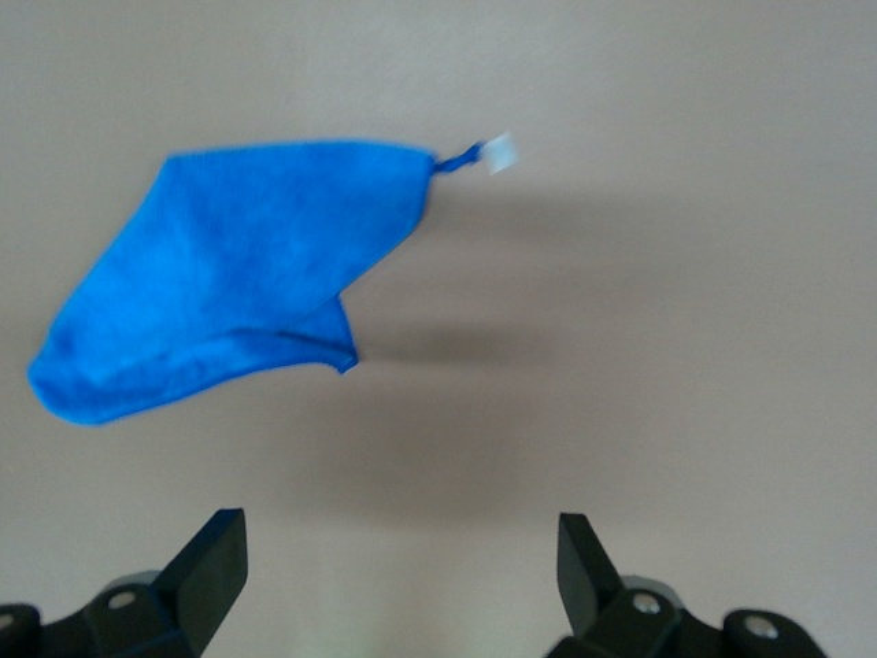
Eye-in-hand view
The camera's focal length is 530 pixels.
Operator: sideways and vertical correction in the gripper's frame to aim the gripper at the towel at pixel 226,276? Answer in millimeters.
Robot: left: 148 millimeters, up: 73 millimeters
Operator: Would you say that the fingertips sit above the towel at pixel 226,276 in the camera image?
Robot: no
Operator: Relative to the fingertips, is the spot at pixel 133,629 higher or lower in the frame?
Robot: lower
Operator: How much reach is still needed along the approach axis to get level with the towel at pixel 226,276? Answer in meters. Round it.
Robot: about 0.24 meters
